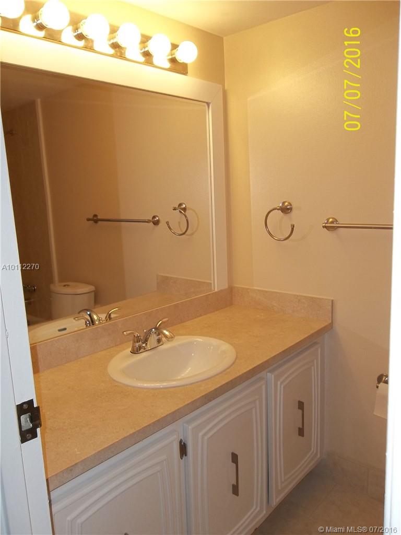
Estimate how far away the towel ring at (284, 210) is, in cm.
187.7
